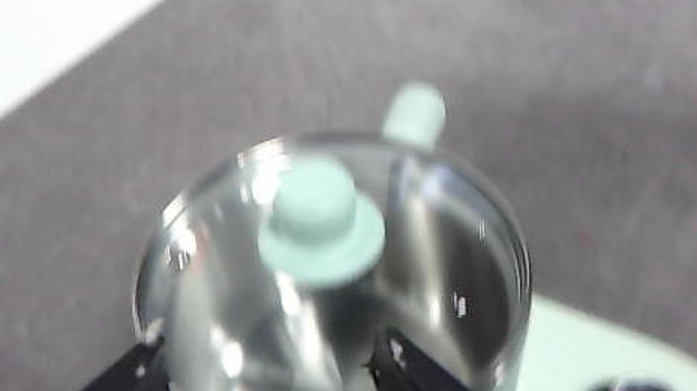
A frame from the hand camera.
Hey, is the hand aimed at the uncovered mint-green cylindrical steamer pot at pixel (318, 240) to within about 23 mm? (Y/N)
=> N.
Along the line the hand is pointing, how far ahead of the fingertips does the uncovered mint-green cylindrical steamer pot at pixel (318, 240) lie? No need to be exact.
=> 12 cm.
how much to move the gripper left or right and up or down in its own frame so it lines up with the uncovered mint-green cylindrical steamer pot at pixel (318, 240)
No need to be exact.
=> Right: 2 cm, then down: 3 cm.
